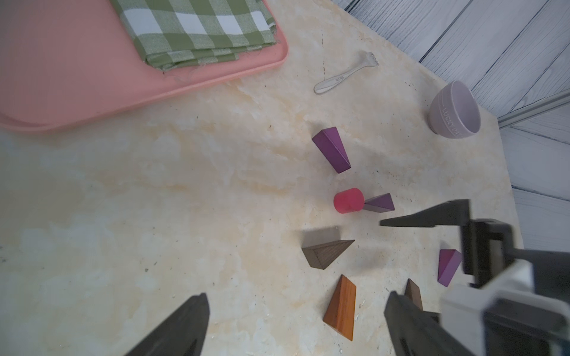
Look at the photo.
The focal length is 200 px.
> Is the direct distance between the pink cylinder @ (x=348, y=200) and the gripper's fingertips over 0.09 m? Answer yes or no.
yes
> Is the purple wedge @ (x=381, y=203) to the left of the parallel jaws? Answer yes or no.
no
